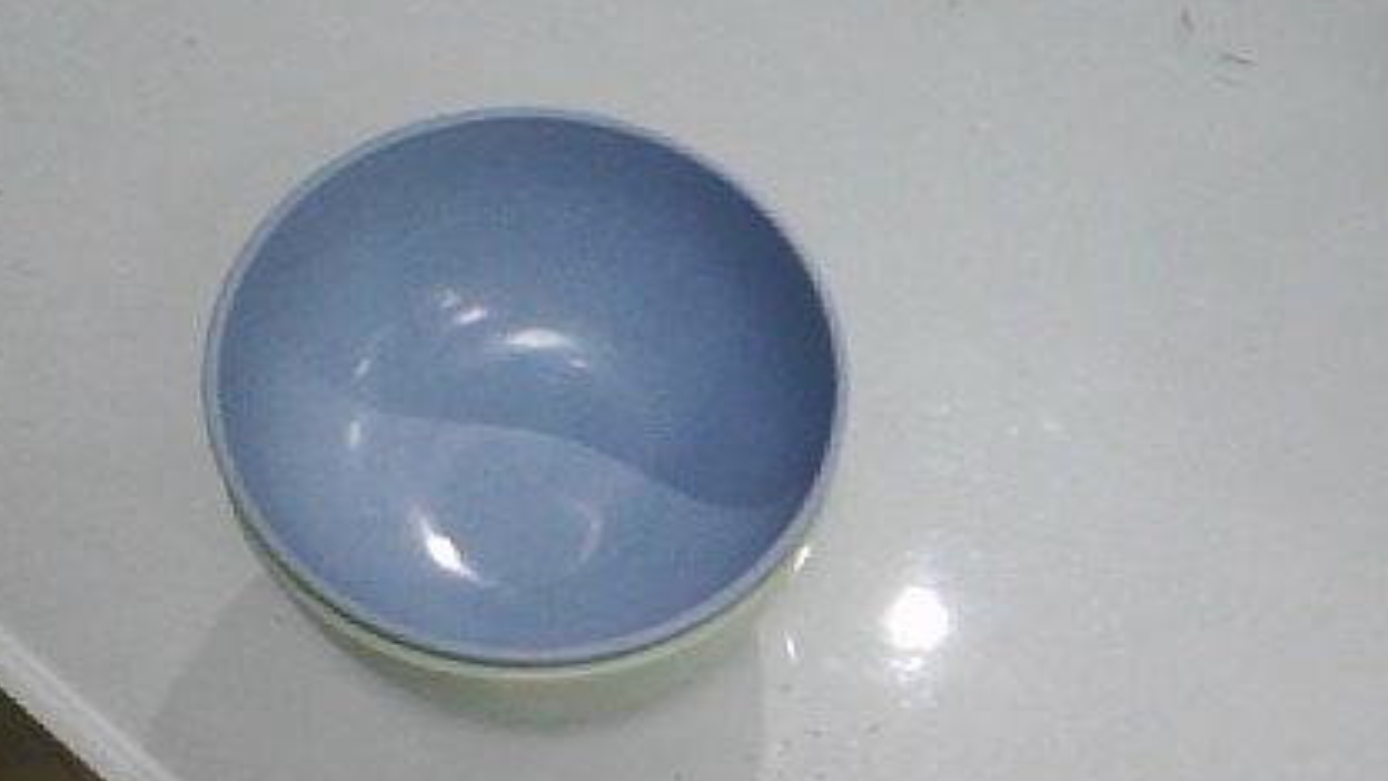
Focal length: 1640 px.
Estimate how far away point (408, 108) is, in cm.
49.1
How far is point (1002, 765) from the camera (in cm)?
38.8
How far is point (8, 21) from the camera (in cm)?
49.7
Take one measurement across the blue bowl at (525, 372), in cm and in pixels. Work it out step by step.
Real span ≈ 13.3 cm
Edges: (205, 388), (839, 388)
Apparent span = 839 - 205 = 634 px
